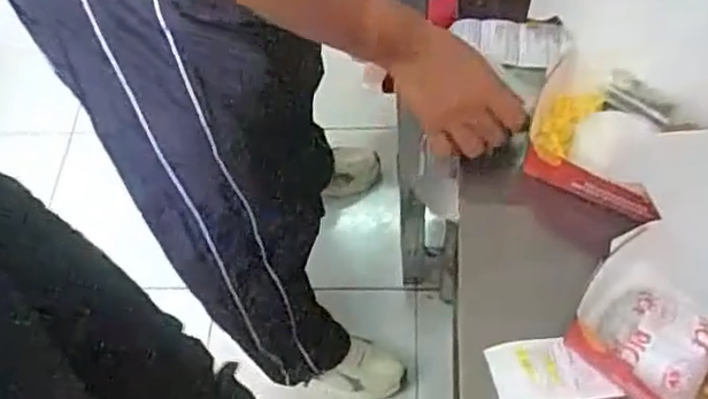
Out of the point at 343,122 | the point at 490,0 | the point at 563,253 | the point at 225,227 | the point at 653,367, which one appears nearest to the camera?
the point at 653,367

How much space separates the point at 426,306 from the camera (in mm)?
1454

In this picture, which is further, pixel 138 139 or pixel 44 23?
pixel 138 139

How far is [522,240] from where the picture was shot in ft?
2.413

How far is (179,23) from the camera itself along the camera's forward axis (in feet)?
2.372

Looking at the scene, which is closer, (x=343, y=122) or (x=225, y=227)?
(x=225, y=227)

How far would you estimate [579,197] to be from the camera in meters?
0.694

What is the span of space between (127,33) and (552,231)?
0.447 m

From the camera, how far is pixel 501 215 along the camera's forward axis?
743 mm

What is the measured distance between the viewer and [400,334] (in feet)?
4.827

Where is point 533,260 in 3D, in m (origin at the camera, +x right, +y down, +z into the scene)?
(0.172, 0.058, 0.730)

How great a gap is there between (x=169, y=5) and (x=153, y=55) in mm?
69

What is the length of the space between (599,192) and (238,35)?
376 millimetres

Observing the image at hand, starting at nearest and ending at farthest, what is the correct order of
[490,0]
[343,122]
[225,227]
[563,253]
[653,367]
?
1. [653,367]
2. [563,253]
3. [490,0]
4. [225,227]
5. [343,122]

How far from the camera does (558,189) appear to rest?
2.304 feet

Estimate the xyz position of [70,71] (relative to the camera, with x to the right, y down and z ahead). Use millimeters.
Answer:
(-300, -135, 799)

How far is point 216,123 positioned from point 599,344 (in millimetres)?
458

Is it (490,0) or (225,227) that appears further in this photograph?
(225,227)

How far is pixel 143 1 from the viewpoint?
2.267 ft

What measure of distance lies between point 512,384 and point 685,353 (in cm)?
13.6

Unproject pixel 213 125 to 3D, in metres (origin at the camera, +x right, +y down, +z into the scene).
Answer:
(-0.156, -0.081, 0.834)

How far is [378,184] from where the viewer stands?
152.3 centimetres

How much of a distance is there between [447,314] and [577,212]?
0.764m
